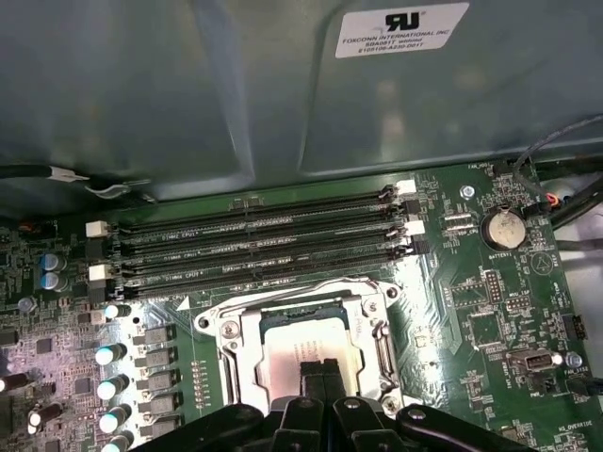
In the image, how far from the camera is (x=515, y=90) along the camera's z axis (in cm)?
13.5

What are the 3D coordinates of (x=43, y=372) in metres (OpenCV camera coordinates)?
(-0.119, 0.066, 0.172)

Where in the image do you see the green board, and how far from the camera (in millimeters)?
(490, 312), 192 millimeters

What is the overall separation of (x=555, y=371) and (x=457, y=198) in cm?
10.1

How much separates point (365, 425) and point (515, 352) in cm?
13.0

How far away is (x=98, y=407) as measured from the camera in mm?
171

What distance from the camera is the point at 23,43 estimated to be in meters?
0.081

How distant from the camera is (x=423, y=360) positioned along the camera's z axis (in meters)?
0.185

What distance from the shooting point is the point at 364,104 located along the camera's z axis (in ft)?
0.415

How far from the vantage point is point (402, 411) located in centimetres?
10.7

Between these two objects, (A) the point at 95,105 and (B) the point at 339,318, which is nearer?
(A) the point at 95,105

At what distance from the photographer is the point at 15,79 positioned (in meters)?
0.092

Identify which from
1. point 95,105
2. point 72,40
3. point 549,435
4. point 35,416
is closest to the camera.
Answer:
point 72,40

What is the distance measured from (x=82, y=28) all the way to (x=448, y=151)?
0.164 meters

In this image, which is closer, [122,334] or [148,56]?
[148,56]

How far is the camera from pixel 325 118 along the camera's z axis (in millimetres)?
133

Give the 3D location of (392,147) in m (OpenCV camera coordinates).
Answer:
(0.043, -0.038, 0.172)
